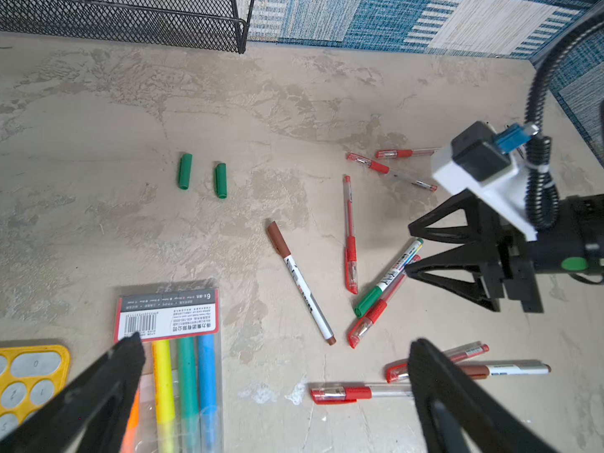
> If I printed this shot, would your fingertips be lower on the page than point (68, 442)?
No.
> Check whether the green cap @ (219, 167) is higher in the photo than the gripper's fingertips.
Yes.
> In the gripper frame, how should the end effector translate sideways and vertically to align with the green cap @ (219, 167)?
Move the gripper 7.1 cm left and 3.9 cm down.
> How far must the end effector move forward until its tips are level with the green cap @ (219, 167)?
Estimated 26.4 cm.
